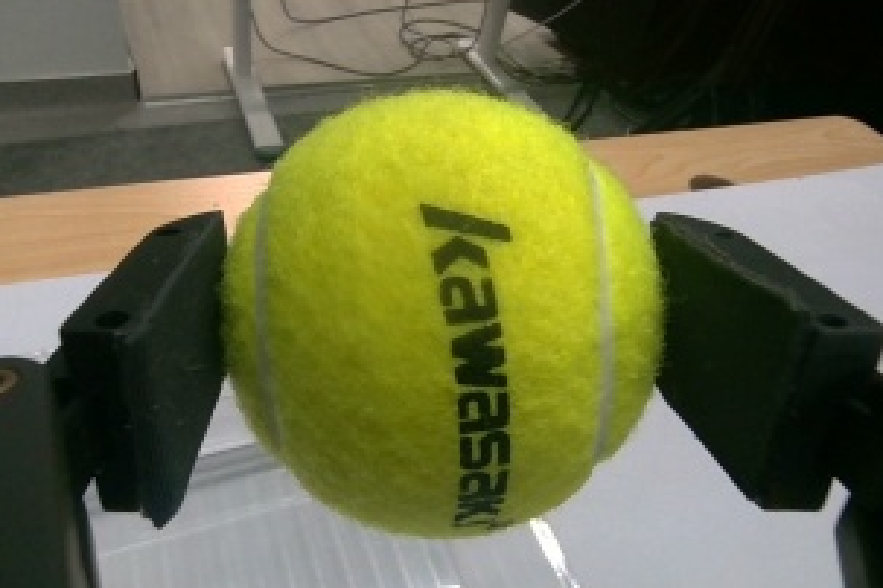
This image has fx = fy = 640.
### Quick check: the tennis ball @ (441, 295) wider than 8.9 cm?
No

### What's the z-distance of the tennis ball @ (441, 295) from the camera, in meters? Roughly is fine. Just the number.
0.06

